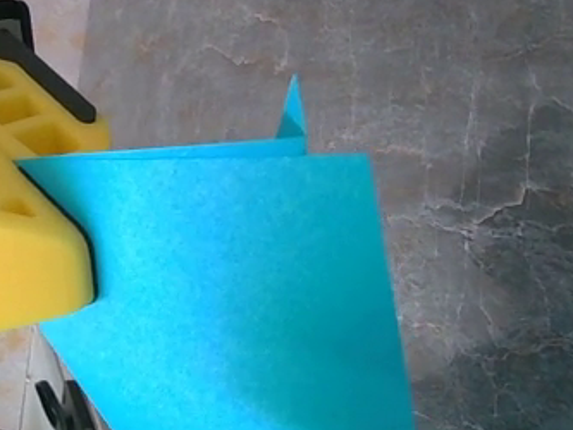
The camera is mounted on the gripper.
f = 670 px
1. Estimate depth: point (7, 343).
Its depth is about 0.77 meters.
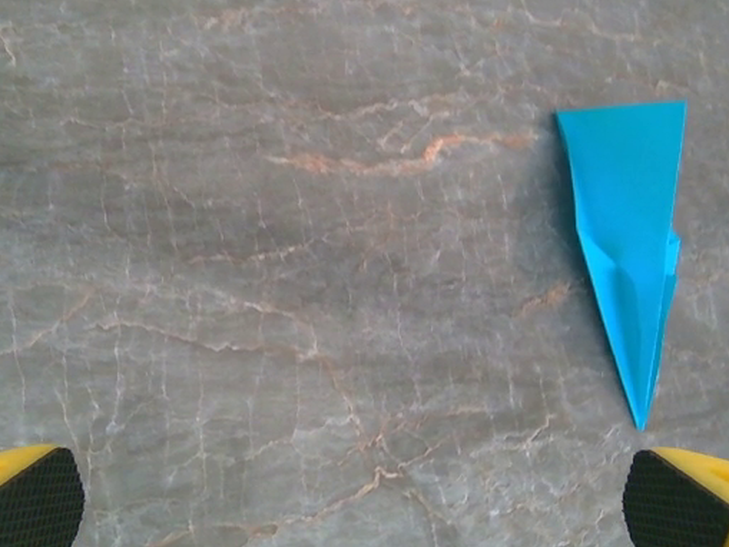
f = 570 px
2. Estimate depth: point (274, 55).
Its depth is about 0.31 meters.
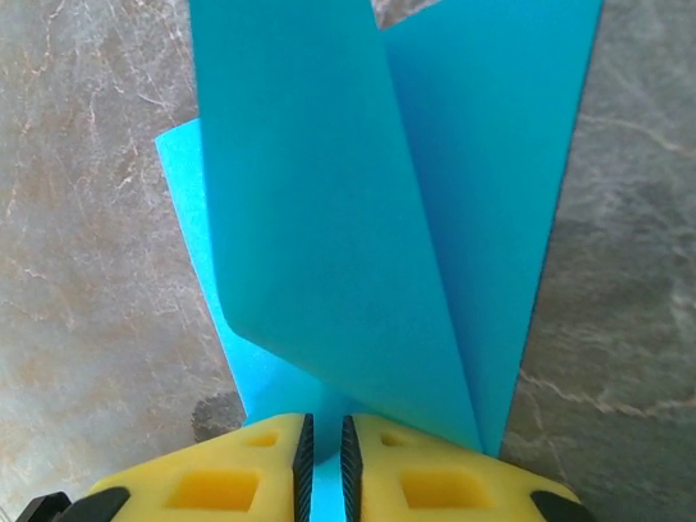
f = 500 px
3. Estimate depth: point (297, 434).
Its depth is about 0.08 meters.
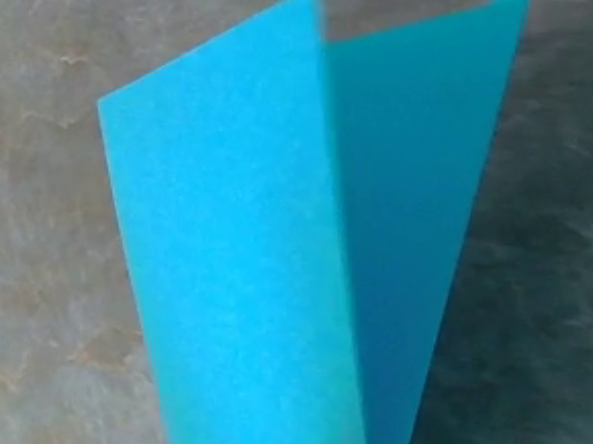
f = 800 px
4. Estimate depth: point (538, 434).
Its depth is about 0.14 meters.
